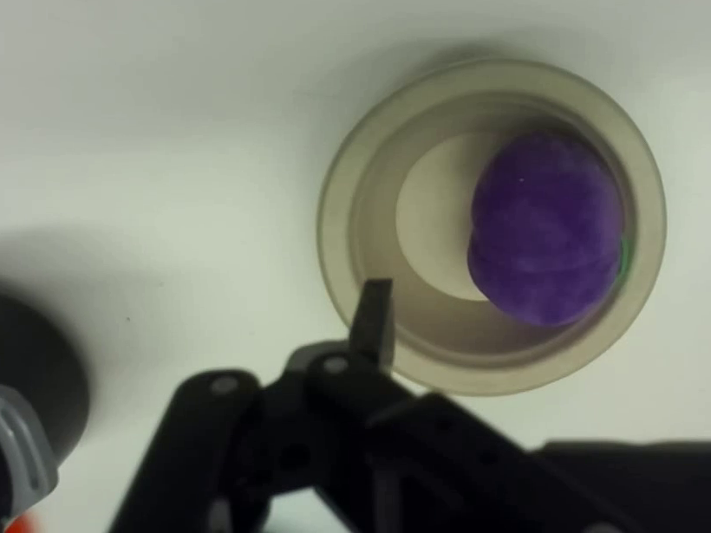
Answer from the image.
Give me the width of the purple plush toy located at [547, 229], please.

6.4 cm.

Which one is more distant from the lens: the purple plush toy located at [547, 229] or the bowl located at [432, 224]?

The bowl.

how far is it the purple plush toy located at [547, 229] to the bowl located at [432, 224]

7.6 cm.

